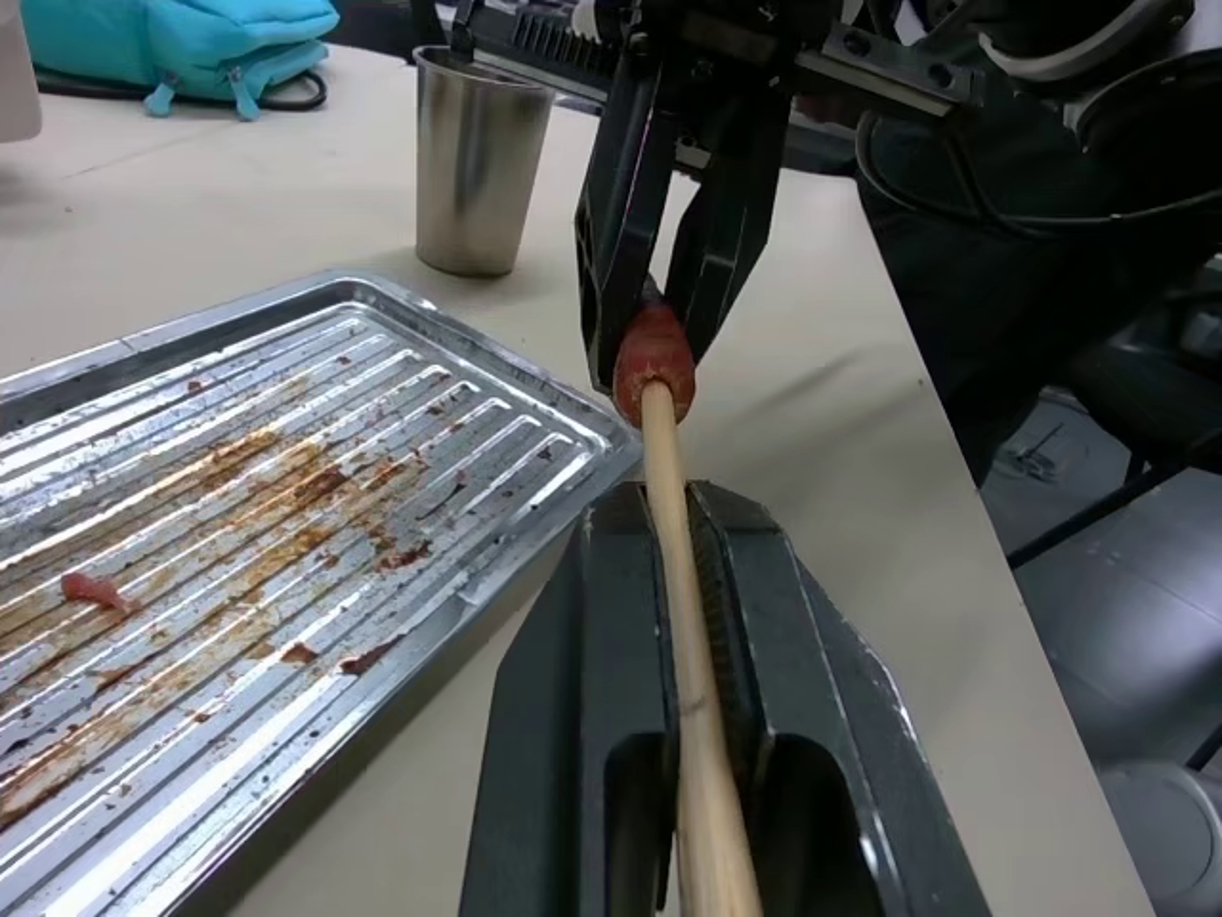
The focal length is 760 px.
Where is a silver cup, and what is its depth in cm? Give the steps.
Position in the image: (478, 161)
Edge pixels: (417, 162), (539, 162)
Size in pixels = 539 - 417 = 122 px
Physical size ≈ 5.5 cm
Depth = focal length * physical size / size in pixels = 760 * 5.5 / 122 = 34.3 cm
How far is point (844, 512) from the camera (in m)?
0.255
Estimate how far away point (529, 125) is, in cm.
32.8
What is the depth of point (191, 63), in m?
0.455
